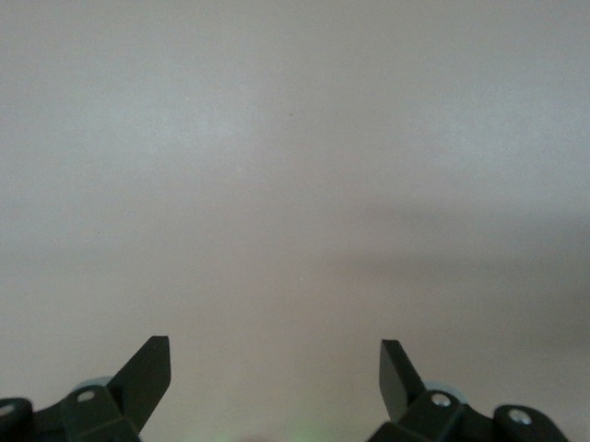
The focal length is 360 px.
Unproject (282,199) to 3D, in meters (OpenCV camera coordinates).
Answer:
(-0.026, -0.043, 0.598)

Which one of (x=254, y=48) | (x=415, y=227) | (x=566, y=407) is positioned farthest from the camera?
(x=566, y=407)

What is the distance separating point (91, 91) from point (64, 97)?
4.7 cm

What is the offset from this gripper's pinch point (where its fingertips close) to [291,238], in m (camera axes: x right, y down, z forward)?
(0.000, -0.040, 0.443)

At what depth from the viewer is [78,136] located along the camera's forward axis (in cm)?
58.6

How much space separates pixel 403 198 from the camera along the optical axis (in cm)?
59.5

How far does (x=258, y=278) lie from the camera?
619 mm

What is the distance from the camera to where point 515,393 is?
25.46 inches

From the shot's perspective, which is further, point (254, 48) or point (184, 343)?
point (184, 343)

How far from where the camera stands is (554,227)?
1.965 ft

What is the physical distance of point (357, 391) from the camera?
65.0 centimetres

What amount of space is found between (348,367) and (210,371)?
0.249 m

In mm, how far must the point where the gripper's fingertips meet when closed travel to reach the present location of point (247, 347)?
507

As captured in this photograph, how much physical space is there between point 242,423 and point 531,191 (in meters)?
0.654

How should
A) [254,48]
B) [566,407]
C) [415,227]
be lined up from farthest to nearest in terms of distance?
[566,407] > [415,227] > [254,48]

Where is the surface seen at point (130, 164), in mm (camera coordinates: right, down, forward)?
(-279, -101, 592)

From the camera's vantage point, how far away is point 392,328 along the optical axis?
630 millimetres

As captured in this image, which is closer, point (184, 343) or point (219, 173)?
point (219, 173)

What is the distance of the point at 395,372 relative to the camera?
12.4 cm

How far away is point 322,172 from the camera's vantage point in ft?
1.937

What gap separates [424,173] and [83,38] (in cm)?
59.0

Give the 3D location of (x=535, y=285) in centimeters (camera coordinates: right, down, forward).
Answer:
(41.2, 10.6, 61.5)

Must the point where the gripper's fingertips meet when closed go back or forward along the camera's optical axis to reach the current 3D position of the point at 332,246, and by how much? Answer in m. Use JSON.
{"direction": "forward", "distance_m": 0.445}

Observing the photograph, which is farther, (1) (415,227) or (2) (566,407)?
(2) (566,407)

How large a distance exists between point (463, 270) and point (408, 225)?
0.125 meters

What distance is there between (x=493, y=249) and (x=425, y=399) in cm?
58.1

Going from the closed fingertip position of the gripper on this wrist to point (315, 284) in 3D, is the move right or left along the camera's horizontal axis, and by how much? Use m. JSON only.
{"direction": "right", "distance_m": 0.041}
